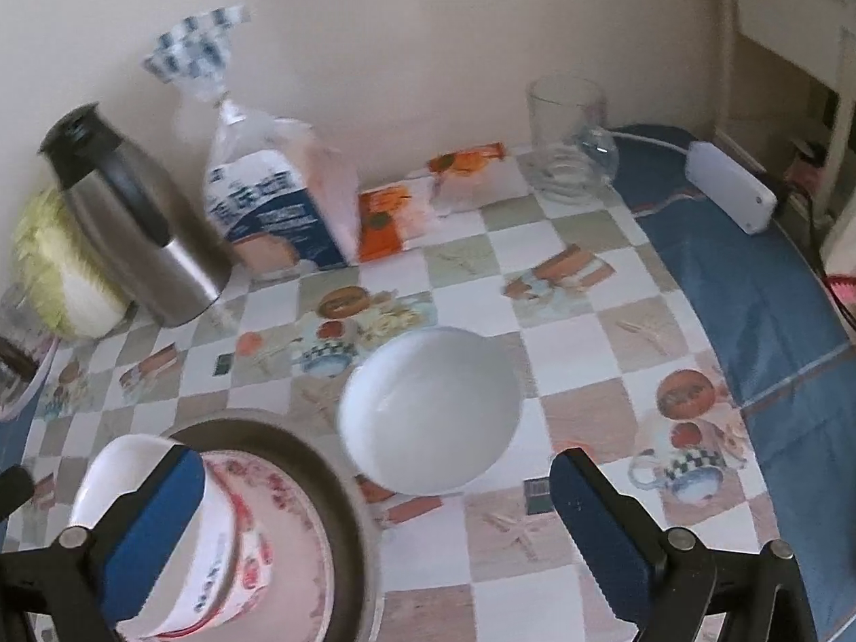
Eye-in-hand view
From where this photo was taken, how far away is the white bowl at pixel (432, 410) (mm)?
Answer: 279
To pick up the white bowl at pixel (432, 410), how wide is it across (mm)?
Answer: 115
